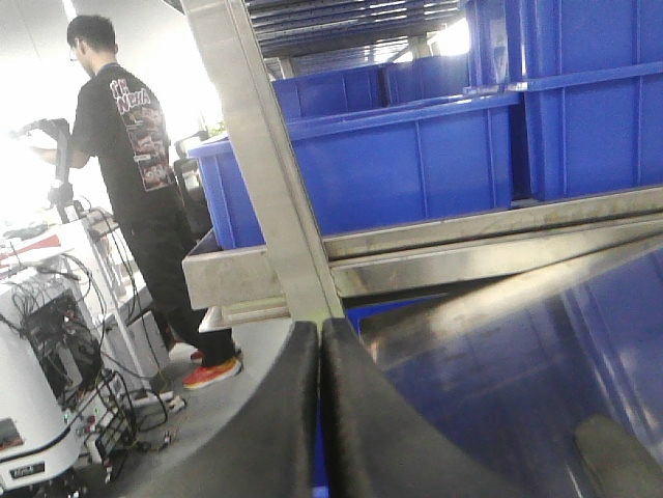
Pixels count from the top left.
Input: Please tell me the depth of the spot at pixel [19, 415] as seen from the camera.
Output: 159.1 centimeters.
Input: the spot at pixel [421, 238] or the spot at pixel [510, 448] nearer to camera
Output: The spot at pixel [510, 448].
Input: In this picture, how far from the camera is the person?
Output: 192.8 centimeters.
